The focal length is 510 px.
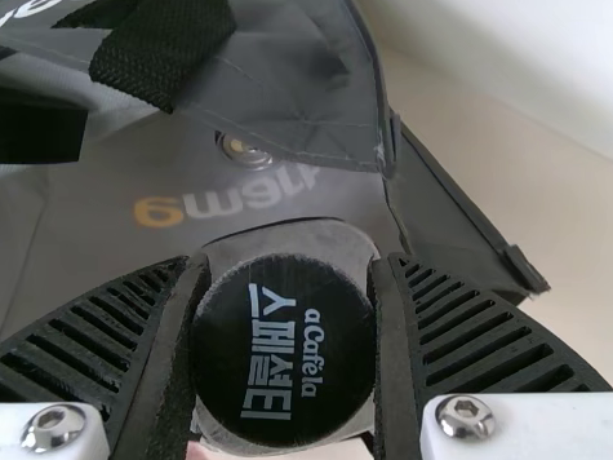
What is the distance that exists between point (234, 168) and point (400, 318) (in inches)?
13.75

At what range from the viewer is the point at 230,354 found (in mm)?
99

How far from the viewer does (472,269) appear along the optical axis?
0.232m

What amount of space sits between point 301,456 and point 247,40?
27.5 cm

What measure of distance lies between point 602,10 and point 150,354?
1.153 ft

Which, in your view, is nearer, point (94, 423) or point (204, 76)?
point (94, 423)

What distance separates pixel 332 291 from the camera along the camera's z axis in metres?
0.099

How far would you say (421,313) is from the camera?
0.093 metres

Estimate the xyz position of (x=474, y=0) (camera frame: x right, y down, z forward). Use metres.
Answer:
(0.128, -0.175, 0.381)

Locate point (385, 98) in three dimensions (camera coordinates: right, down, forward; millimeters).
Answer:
(30, -50, 192)

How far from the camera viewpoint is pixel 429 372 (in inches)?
3.05

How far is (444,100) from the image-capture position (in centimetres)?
45.6

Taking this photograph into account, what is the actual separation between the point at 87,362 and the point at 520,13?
0.380 m

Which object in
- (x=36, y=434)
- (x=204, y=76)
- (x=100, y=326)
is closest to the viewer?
(x=36, y=434)

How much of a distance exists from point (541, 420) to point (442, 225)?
7.79 inches

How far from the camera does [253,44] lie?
0.189 m

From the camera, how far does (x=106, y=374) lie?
0.079 metres

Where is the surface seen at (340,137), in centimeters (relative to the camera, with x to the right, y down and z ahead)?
(1.2, -3.2, 17.9)

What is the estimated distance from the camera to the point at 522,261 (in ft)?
0.803

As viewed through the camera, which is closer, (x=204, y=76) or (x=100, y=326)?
(x=100, y=326)

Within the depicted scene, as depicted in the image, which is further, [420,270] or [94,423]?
[420,270]

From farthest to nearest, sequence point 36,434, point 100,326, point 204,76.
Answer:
point 204,76 > point 100,326 > point 36,434
